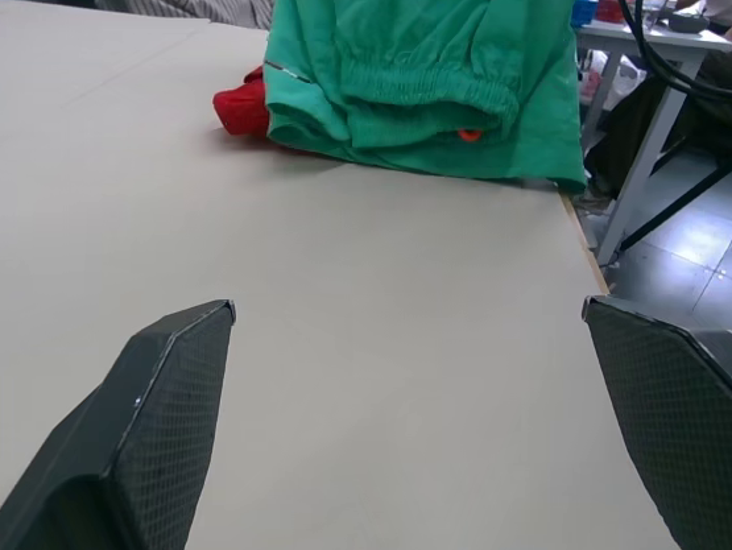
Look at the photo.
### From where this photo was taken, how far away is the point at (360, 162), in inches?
14.8 inches

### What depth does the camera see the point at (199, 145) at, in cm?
37.6 centimeters

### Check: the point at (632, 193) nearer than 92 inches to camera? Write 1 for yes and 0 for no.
1

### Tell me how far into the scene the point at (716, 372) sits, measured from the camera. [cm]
6.8 centimeters

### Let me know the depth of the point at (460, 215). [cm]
32.7 centimeters

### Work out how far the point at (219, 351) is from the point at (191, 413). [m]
0.017 meters

